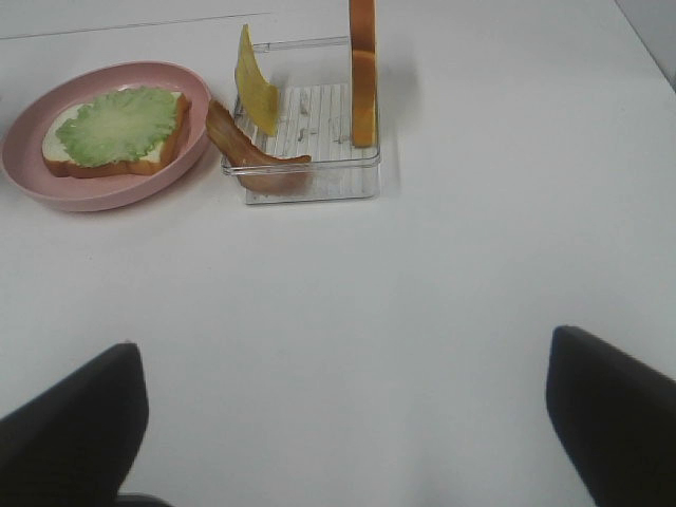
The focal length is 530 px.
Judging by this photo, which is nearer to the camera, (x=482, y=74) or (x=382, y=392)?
(x=382, y=392)

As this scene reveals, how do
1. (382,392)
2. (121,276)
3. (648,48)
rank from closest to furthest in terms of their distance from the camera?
(382,392)
(121,276)
(648,48)

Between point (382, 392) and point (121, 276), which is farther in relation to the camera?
point (121, 276)

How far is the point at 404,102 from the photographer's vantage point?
0.542m

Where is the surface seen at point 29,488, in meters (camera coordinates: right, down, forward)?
(-0.045, 0.037, 0.077)

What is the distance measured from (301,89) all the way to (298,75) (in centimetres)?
2.6

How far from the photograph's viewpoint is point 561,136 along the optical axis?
48.7 centimetres

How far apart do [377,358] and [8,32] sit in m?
0.693

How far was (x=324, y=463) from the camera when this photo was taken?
0.327 m

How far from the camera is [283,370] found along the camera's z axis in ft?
1.212

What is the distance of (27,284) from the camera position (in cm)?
44.2

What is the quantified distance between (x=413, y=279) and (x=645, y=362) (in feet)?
0.529

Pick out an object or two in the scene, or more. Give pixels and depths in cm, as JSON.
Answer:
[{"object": "plate", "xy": [21, 158], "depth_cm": 52.0}]

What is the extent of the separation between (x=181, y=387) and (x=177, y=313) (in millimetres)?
62

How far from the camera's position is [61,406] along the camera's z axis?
0.294ft

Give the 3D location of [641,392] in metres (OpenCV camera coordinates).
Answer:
(0.050, 0.026, 0.088)

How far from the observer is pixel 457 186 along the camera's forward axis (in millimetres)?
462

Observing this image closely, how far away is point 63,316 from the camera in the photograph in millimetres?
418
